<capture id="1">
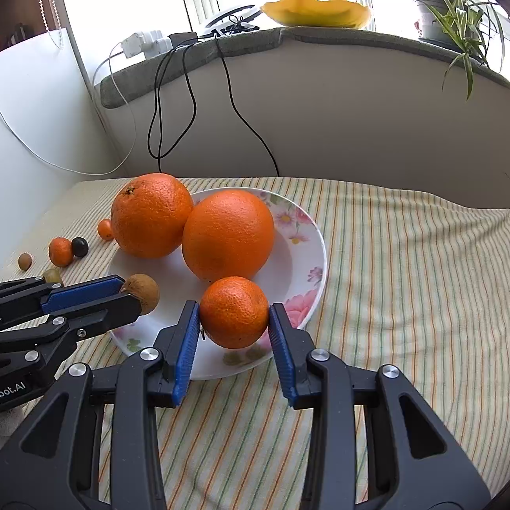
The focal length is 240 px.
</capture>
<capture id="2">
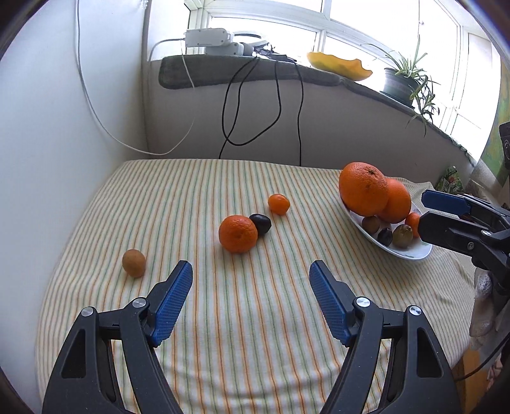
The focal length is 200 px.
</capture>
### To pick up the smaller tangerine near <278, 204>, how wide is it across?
The true width of the smaller tangerine near <278, 204> is 2.9 centimetres.

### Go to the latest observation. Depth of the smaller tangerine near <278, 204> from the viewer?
The camera sees the smaller tangerine near <278, 204> at a depth of 24.3 centimetres.

